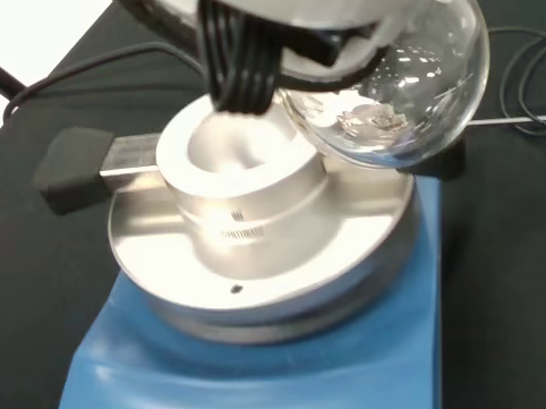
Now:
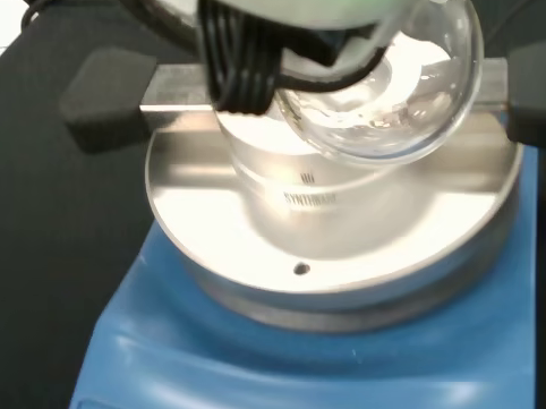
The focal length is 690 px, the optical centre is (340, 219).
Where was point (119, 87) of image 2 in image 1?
[82, 158]
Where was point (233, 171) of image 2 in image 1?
[181, 218]
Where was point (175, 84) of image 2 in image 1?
[128, 151]
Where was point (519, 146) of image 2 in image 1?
[410, 177]
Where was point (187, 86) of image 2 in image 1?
[138, 152]
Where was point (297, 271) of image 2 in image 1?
[233, 291]
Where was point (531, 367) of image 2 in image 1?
[431, 352]
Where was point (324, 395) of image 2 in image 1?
[265, 394]
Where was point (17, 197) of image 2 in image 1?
[4, 266]
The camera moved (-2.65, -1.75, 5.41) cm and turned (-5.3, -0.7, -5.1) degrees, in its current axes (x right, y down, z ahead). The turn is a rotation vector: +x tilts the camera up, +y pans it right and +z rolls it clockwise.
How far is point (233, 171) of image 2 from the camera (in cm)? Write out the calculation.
Same point in image 1: (181, 218)
Lens distortion: small
Without the rotation = (181, 218) rotated by (5.3, 0.7, 5.1) degrees = (193, 140)
Shift in x = 193 − 233 = -40 px
Pixels from centre = 193 − 340 = -147 px
Depth = (focal length × move right − pixels from centre × move ahead) ÷ shift = (690 × (-2.65) − (-147) × 5.41) ÷ (-40) = (-1828.5 − (-795.27)) ÷ (-40) = -1033.23 ÷ (-40) = 25.8 cm
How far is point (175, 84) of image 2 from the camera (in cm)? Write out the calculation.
Same point in image 1: (128, 151)
Lens distortion: small
Without the rotation = (128, 151) rotated by (5.3, 0.7, 5.1) degrees = (144, 68)
Shift in x = 144 − 175 = -31 px
Pixels from centre = 144 − 340 = -196 px
Depth = (focal length × move right − pixels from centre × move ahead) ÷ shift = (690 × (-2.65) − (-196) × 5.41) ÷ (-31) = (-1828.5 − (-1060.36)) ÷ (-31) = -768.14 ÷ (-31) = 24.8 cm
